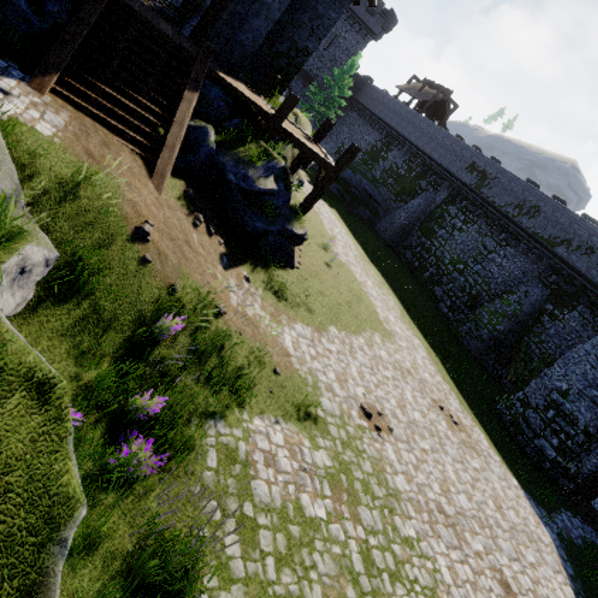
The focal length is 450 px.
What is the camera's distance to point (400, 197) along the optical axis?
136 feet

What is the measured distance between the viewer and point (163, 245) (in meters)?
9.58

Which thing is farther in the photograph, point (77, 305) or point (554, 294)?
point (554, 294)

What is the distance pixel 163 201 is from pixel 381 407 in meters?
8.65

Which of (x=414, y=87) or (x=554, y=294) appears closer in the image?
(x=554, y=294)

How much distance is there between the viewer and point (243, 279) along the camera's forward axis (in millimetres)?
13248

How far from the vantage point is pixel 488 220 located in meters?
33.1

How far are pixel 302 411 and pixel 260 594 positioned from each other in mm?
4405

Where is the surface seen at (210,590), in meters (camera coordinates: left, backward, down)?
(1.19, -6.53, 3.82)

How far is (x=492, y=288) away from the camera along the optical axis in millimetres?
30849

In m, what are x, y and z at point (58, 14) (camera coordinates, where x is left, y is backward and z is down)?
(5.83, -10.11, -6.89)

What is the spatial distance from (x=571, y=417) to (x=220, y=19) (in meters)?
21.7

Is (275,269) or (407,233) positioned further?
(407,233)

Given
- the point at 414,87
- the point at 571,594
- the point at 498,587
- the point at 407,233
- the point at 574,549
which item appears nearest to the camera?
the point at 498,587

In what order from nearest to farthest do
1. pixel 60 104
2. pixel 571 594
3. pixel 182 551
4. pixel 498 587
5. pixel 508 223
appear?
pixel 182 551 < pixel 60 104 < pixel 498 587 < pixel 571 594 < pixel 508 223

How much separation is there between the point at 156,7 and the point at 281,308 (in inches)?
731

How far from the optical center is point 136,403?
24.5ft

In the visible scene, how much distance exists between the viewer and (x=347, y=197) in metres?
38.9

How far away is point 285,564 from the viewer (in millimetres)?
7635

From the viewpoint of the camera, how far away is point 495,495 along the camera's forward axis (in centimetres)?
1506

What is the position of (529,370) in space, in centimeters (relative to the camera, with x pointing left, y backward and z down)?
(-1326, -2719, 395)

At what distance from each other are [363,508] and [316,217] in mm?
18933

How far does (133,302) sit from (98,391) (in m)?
1.84
